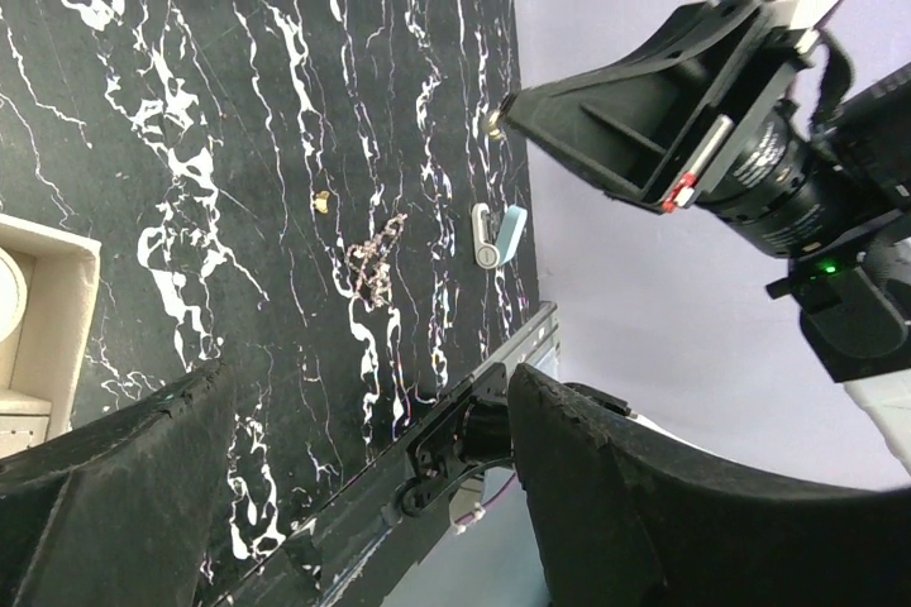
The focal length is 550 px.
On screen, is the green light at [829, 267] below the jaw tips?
no

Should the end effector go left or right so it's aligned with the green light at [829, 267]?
right

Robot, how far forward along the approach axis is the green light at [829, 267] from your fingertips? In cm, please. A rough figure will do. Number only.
12

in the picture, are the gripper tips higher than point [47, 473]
yes

